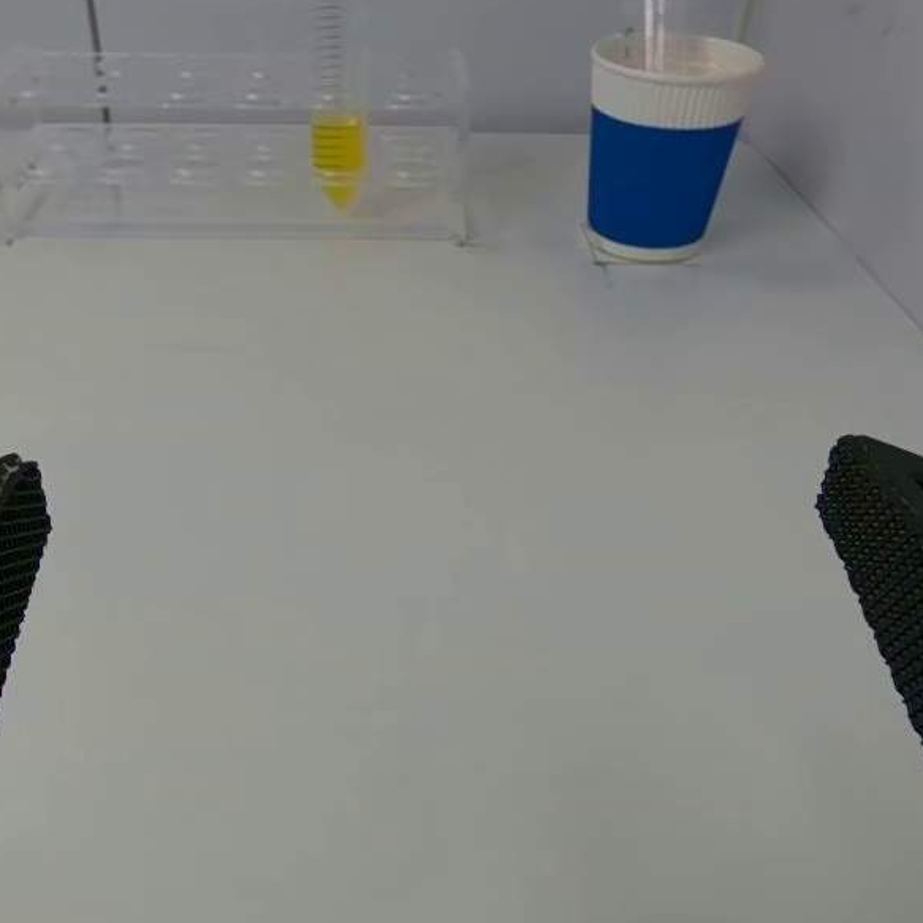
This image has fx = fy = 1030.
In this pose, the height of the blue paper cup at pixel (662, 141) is 3.5 in.
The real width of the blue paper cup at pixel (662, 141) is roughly 2.5 in.
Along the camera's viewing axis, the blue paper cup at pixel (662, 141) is 18.3 in out.
